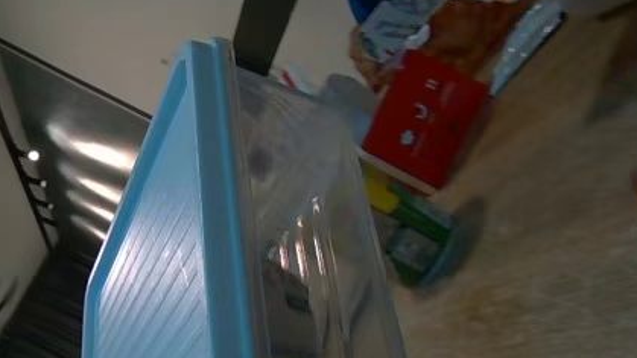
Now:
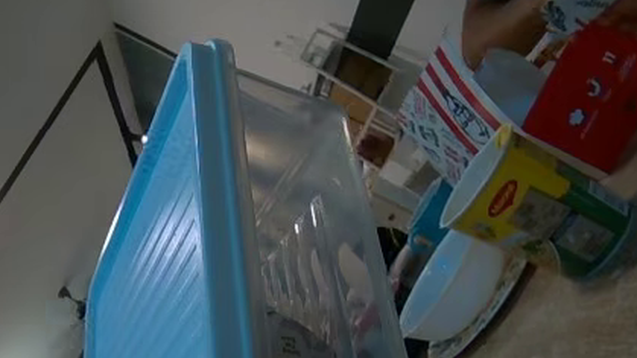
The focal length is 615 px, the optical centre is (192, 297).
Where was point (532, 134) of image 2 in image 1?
[372, 154]
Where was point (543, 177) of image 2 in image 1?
[376, 194]
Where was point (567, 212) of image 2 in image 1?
[397, 226]
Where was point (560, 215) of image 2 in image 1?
[391, 229]
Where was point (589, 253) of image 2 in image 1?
[419, 264]
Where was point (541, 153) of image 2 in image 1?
[373, 172]
